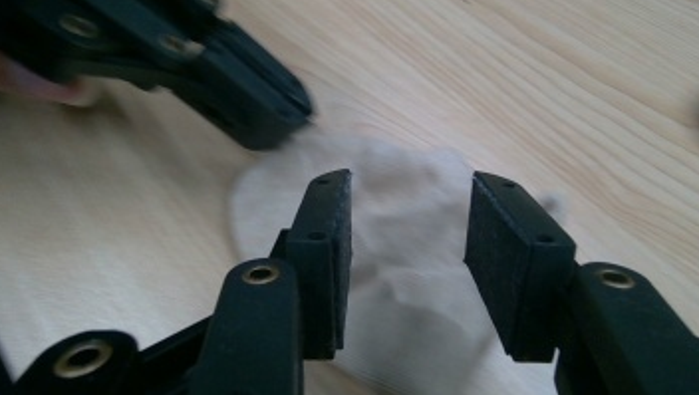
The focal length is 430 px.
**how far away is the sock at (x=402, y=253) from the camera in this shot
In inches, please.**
5.5 in

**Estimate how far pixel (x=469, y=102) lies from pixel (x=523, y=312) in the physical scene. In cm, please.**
13.4 cm

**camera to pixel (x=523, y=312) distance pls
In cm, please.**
7.4 cm

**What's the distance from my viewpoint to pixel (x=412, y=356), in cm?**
12.6 cm

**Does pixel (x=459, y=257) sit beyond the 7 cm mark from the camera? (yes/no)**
yes

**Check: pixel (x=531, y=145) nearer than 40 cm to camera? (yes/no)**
yes

